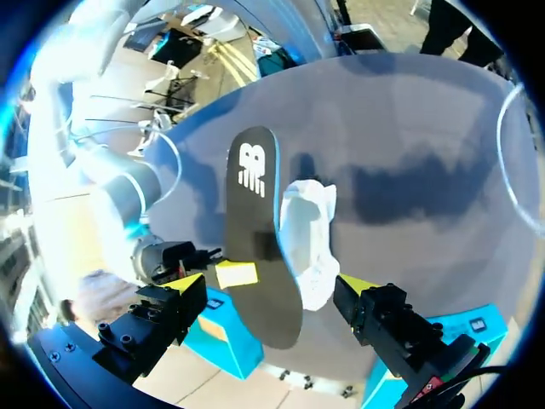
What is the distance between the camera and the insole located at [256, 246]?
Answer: around 17.4 centimeters
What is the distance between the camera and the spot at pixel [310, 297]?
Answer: around 33.3 centimeters
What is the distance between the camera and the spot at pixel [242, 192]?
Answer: around 18.0 centimeters
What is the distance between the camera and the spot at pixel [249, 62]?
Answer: around 125.2 centimeters
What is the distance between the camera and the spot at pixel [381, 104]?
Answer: around 27.6 centimeters
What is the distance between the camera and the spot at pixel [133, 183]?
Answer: around 26.2 centimeters
